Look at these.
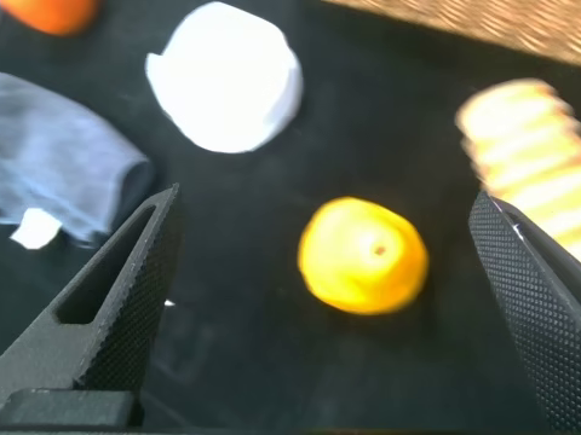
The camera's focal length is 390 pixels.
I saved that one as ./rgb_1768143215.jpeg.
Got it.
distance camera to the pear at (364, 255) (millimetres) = 193
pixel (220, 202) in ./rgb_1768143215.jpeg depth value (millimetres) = 303
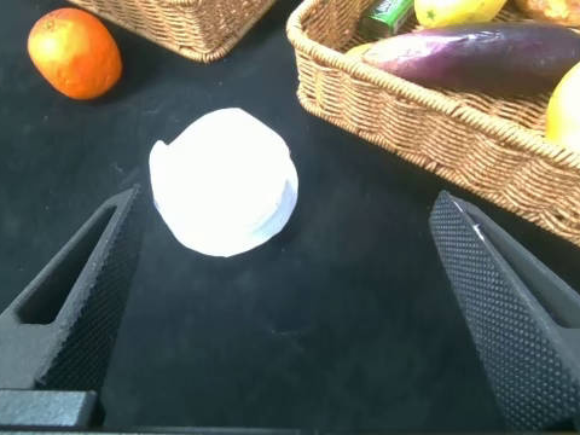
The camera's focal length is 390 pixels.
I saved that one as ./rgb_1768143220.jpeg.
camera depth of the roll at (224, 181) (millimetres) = 267
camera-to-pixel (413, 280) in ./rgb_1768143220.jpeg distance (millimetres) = 254
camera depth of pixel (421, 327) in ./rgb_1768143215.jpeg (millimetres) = 248
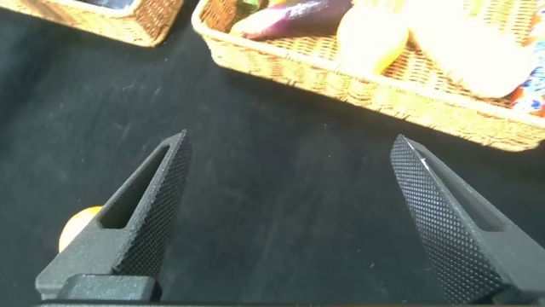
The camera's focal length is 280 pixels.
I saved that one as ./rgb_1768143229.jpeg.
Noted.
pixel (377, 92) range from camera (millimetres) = 292
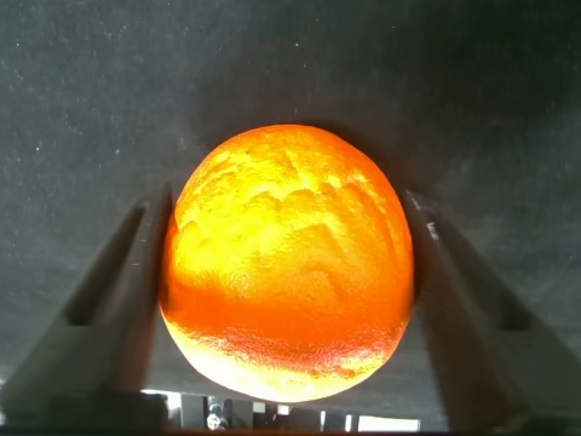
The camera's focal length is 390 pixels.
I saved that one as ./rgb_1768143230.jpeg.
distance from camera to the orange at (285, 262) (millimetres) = 88
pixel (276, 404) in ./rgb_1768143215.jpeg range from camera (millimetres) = 263
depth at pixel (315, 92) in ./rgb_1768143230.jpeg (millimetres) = 117
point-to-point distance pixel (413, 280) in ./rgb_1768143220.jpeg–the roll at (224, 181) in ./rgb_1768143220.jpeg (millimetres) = 140
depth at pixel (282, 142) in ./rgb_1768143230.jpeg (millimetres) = 102
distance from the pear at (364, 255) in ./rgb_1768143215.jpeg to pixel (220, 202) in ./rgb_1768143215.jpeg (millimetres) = 145
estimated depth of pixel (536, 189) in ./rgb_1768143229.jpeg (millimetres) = 279
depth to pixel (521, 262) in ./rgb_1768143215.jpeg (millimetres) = 95
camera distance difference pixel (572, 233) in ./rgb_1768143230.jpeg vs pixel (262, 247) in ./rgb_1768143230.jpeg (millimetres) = 66
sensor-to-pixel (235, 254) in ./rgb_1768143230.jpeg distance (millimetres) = 90
